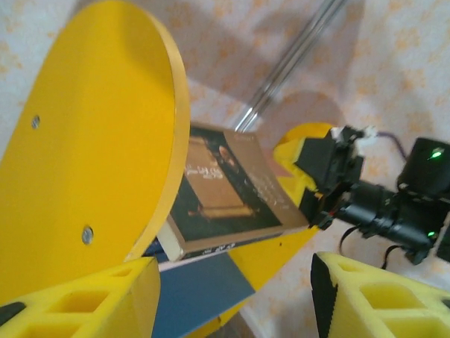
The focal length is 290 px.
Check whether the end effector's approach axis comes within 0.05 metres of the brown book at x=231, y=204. No.
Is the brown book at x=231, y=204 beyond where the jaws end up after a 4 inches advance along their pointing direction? Yes.
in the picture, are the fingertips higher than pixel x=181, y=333 Yes.
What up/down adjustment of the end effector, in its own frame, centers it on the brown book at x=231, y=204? Down 0.080 metres.
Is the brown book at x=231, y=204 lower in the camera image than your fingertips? No.
